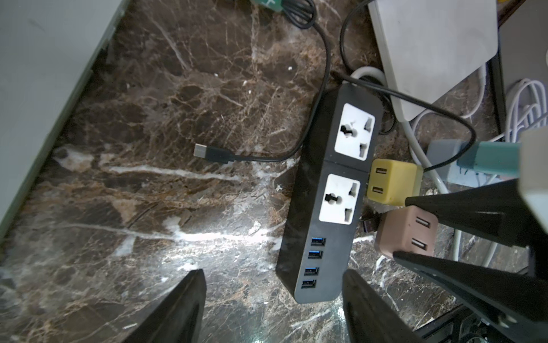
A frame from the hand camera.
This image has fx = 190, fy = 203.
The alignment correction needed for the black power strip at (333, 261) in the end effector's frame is 5 centimetres to the right and 4 centimetres down.
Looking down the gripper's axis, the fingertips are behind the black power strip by 4 centimetres.
